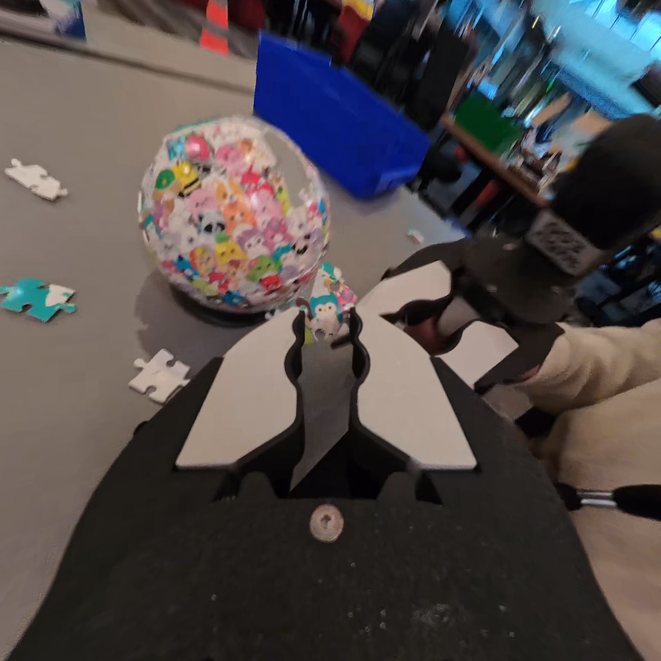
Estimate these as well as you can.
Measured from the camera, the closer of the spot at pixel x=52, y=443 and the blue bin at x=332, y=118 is the spot at pixel x=52, y=443.
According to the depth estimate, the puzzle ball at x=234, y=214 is 14.7 centimeters from the camera.
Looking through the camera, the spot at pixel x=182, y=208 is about 14.6 centimeters away.
